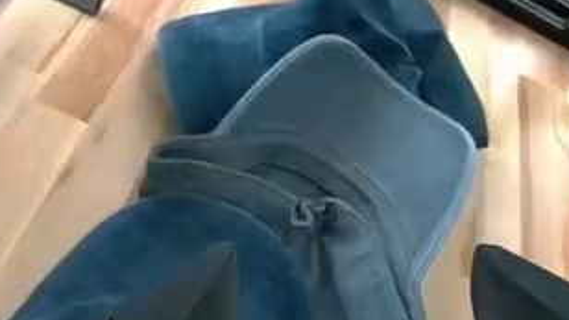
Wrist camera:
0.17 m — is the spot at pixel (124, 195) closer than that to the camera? no
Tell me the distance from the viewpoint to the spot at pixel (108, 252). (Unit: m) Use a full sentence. The spot at pixel (108, 252) has a depth from the camera of 0.335 m.
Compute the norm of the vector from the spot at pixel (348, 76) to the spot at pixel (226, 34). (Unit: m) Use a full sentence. The 3D distance between the spot at pixel (348, 76) and the spot at pixel (226, 34) comes to 0.095 m.
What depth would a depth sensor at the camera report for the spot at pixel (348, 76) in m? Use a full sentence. The spot at pixel (348, 76) lies at roughly 0.420 m from the camera.
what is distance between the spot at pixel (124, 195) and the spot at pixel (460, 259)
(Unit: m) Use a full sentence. The 3D distance between the spot at pixel (124, 195) and the spot at pixel (460, 259) comes to 0.260 m.
